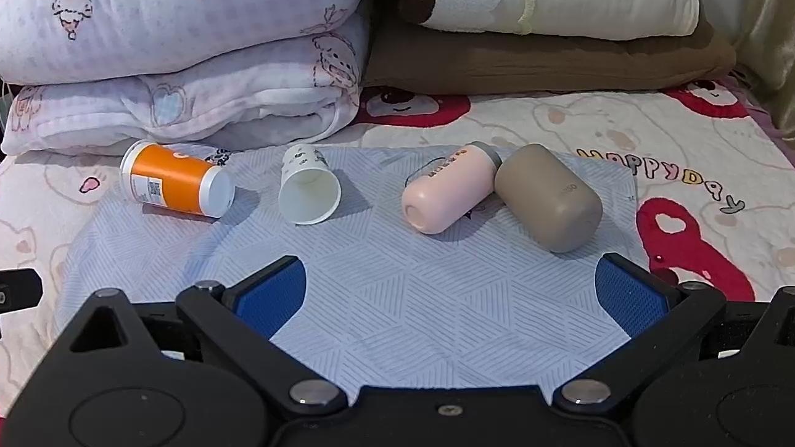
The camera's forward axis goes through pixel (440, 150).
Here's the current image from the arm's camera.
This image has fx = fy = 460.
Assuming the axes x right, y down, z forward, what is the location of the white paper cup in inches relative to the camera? (-5.9, 1.2, 18.9)
